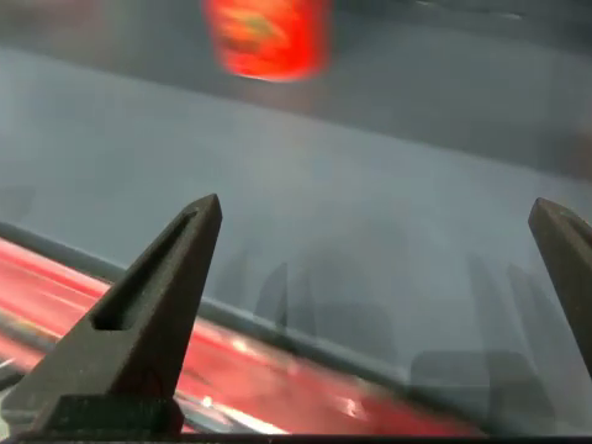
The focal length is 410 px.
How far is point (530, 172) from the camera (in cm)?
22.6
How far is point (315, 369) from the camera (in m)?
0.166
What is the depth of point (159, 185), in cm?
22.4
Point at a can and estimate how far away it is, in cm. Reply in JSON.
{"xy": [268, 31], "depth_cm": 26.9}
